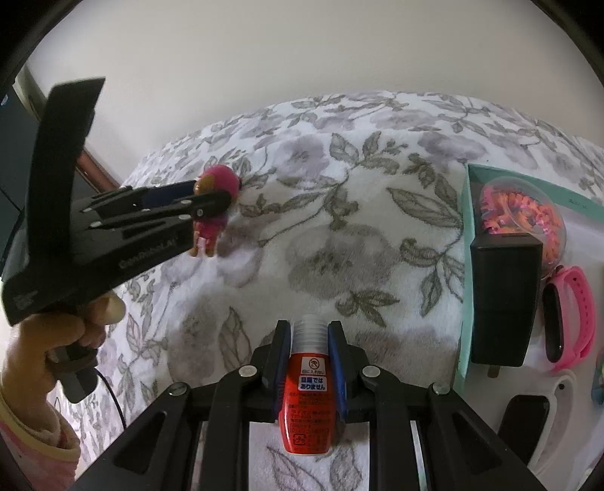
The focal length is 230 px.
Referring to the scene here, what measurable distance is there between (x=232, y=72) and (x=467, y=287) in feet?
1.688

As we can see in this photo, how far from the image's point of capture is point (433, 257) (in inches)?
5.09

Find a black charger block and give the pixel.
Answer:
[506,295]

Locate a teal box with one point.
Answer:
(466,264)

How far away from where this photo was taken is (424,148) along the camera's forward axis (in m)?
0.176

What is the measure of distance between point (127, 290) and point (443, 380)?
0.327m

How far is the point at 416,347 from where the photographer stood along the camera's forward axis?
109 millimetres

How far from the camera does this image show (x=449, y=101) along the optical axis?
0.684ft

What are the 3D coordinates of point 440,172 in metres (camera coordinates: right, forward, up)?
(0.112, 0.158, 0.078)

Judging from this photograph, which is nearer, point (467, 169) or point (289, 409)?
point (289, 409)

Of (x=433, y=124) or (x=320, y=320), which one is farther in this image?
(x=433, y=124)

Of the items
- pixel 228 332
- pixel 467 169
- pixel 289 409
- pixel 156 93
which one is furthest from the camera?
pixel 156 93

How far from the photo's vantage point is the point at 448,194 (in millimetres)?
146

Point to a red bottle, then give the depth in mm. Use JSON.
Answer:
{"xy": [310, 400], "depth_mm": 94}

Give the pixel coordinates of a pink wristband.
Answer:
[578,317]

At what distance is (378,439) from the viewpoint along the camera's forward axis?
0.047 meters

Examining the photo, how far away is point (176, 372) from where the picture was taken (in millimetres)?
148

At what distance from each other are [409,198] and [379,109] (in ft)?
0.547

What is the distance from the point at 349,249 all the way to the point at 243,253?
8.5 centimetres

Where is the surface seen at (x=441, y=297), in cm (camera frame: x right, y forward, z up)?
(7.8, 11.7, -1.8)

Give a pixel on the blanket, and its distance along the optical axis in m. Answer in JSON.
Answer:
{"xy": [340, 227], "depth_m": 0.164}

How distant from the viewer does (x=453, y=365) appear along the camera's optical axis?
3.79 inches
